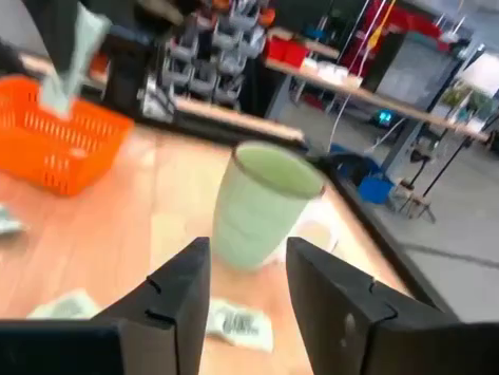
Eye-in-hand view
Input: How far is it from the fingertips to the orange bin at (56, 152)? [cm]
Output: 26.0 centimetres
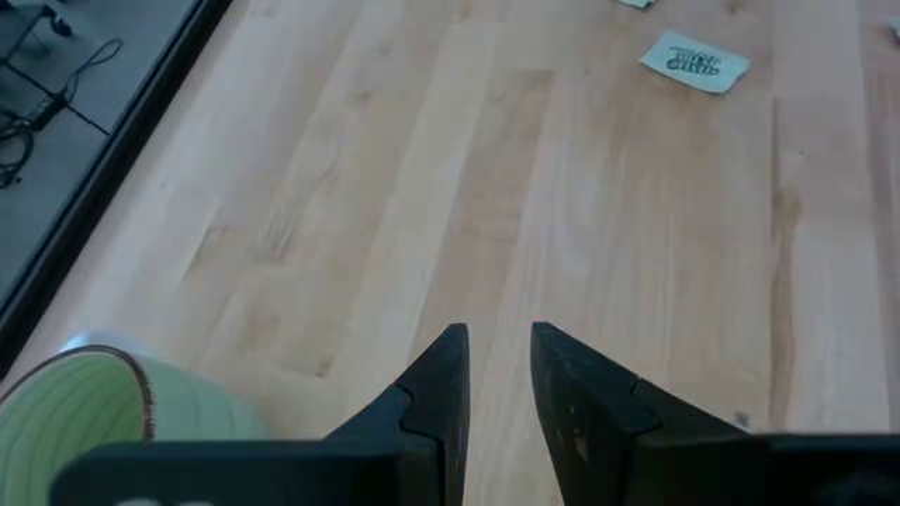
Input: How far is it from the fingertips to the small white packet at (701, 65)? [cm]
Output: 29.1 centimetres
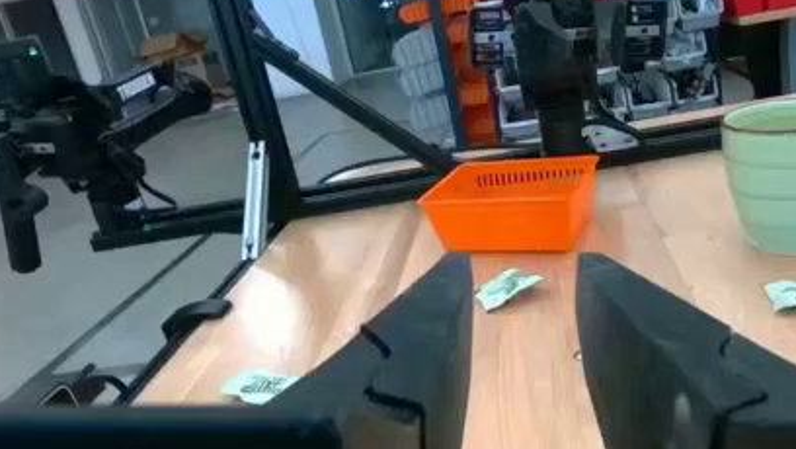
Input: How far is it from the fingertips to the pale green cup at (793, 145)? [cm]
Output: 39.3 centimetres
